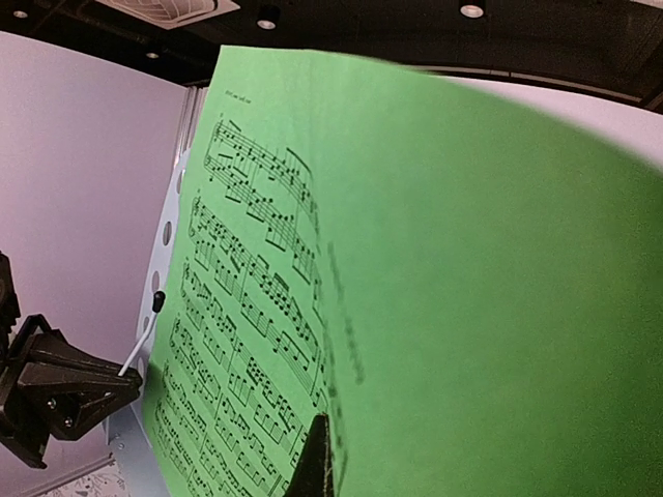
When pixel (59, 436) and pixel (114, 267) are compared by distance to the camera, the closer is pixel (59, 436).
Of the pair pixel (153, 100) and pixel (37, 263), the one farther out is pixel (153, 100).
In camera coordinates, pixel (89, 422) has a depth of 18 centimeters.
